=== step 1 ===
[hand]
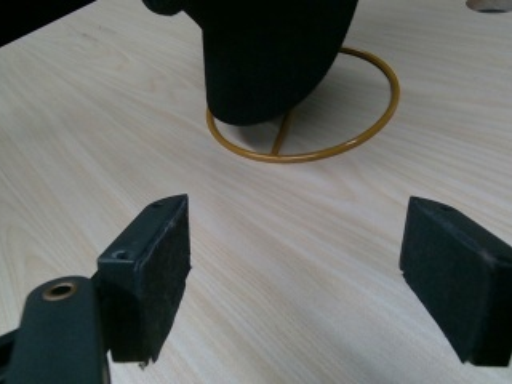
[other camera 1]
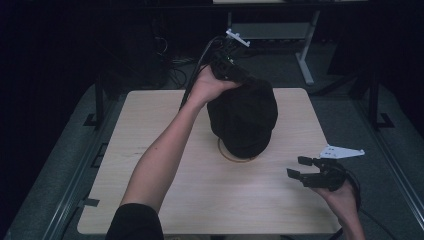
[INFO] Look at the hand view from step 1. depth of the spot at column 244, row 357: 6.6 inches
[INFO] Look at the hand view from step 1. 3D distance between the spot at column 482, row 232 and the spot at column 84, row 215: 9.8 inches
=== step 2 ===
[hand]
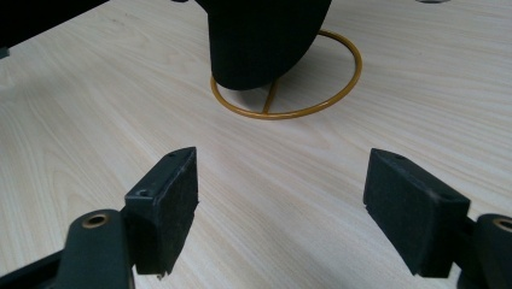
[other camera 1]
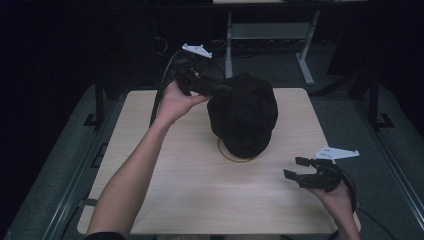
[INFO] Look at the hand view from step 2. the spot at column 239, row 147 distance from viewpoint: 8.8 inches
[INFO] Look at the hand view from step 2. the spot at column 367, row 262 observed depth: 5.9 inches
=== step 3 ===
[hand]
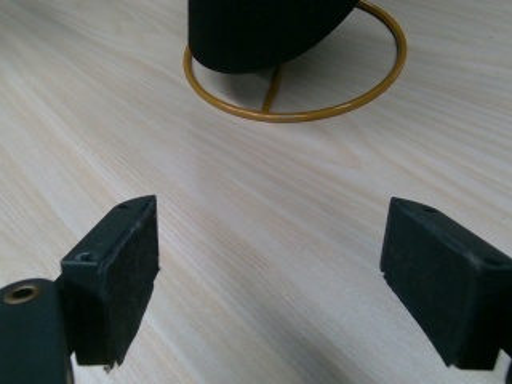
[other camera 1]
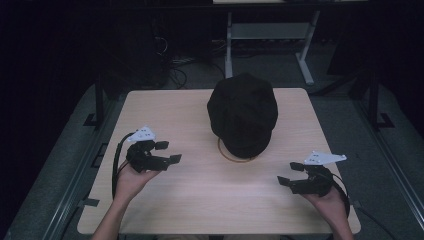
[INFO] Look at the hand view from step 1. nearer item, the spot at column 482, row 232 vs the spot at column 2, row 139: The spot at column 482, row 232
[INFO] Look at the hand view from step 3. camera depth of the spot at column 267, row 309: 5.9 inches
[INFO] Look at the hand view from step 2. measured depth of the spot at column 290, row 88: 10.3 inches
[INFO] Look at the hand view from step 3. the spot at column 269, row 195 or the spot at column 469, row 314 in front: The spot at column 469, row 314
